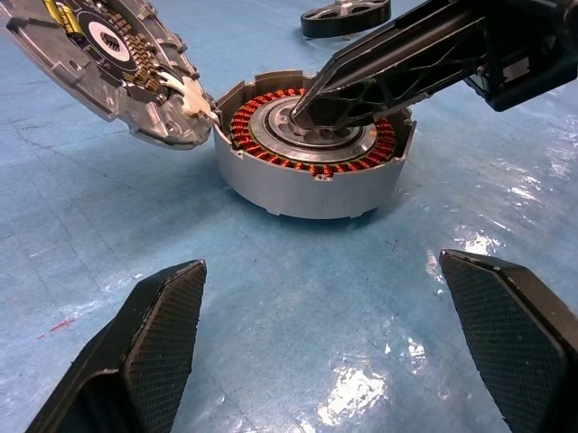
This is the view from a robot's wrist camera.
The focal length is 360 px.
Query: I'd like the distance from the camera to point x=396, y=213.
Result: 16.8 cm.
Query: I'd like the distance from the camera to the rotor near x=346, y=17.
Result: 30.3 cm.
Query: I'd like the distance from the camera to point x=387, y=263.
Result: 14.6 cm.
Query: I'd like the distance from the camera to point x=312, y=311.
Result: 12.7 cm.
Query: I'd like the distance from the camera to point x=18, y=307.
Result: 12.0 cm.
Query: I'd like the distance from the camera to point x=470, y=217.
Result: 17.0 cm.
